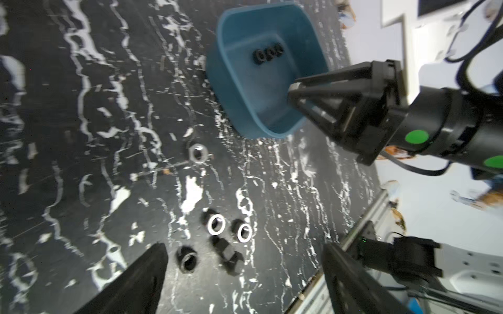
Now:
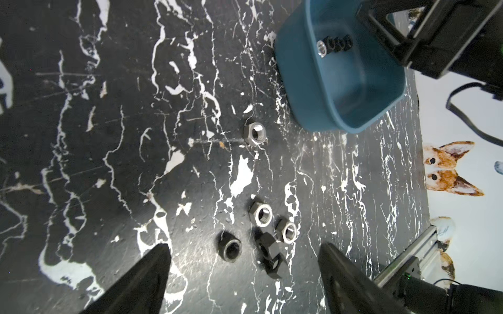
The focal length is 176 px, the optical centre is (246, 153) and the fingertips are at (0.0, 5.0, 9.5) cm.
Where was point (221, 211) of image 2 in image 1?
[175, 231]
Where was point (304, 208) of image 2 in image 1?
[257, 207]
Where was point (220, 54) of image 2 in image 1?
[151, 88]
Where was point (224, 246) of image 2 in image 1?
[181, 261]
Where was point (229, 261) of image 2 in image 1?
[188, 272]
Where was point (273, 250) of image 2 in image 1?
[228, 252]
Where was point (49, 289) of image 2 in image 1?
out of view
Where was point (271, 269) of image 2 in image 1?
[231, 268]
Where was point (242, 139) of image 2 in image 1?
[187, 161]
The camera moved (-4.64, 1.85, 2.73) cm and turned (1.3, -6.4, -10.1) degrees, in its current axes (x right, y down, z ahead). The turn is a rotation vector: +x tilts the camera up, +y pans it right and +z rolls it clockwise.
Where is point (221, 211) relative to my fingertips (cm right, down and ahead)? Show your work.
In image 1: (175, 231)
Lens distortion: small
Without the rotation = (175, 231) rotated by (-1.3, 6.4, 10.1) degrees = (184, 221)
Shift in x = 184 − 221 = -37 px
Pixels from centre = 184 − 246 = -62 px
Depth = (focal length × move right − pixels from centre × move ahead) / shift = (176 × (-4.64) − (-62) × 2.73) / (-37) = (-816.64 − (-169.26)) / (-37) = -647.38 / (-37) = 17.5 cm
Right of the camera ≈ -2.5 cm
Down from the camera ≈ 5.5 cm
From the fingertips = (right, down, depth) − fingertips = (-2.5, 5.5, 17.5) − (0.0, 5.0, 9.5) = (-2.5, 0.5, 8.0) cm
If I closed now, would that point be between the fingertips? no
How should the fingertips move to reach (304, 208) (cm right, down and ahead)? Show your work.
In image 1: (257, 207)
Lens distortion: small
Without the rotation = (257, 207) rotated by (-1.3, 6.4, 10.1) degrees = (267, 215)
Shift in x = 267 − 304 = -37 px
Pixels from centre = 267 − 246 = 21 px
Depth = (focal length × move right − pixels from centre × move ahead) / shift = (176 × (-4.64) − 21 × 2.73) / (-37) = (-816.64 − 57.33) / (-37) = -873.97 / (-37) = 23.6 cm
Right of the camera ≈ 7.8 cm
Down from the camera ≈ 7.0 cm
From the fingertips = (right, down, depth) − fingertips = (7.8, 7.0, 23.6) − (0.0, 5.0, 9.5) = (7.8, 2.0, 14.1) cm
If I closed now, would that point be between the fingertips? no
